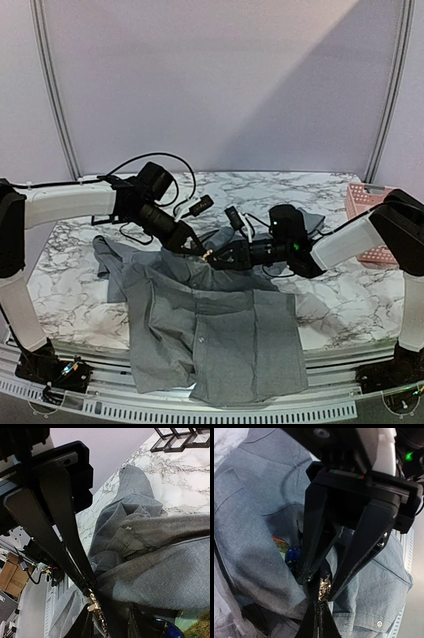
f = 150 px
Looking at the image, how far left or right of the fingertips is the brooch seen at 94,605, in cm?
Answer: For the brooch seen at 94,605: 0.9 centimetres left.
